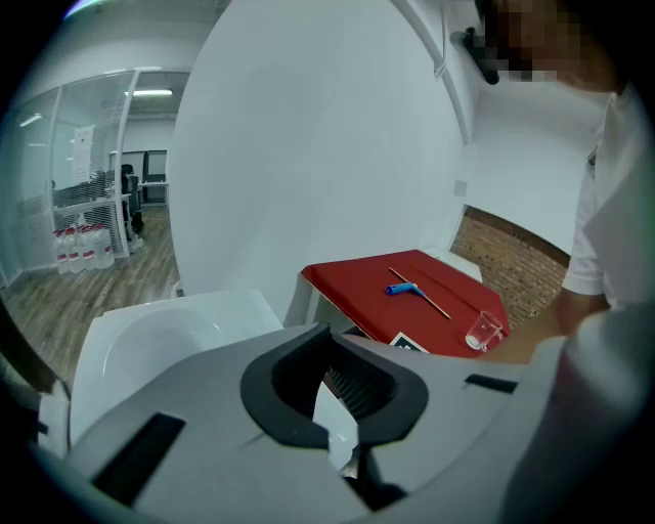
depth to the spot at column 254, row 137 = 28.6 cm
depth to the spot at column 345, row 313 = 44.3 cm
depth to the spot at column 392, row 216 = 80.1 cm
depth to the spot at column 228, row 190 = 31.1 cm
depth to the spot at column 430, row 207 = 111.1 cm
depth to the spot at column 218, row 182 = 28.7 cm
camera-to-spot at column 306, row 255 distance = 55.2 cm
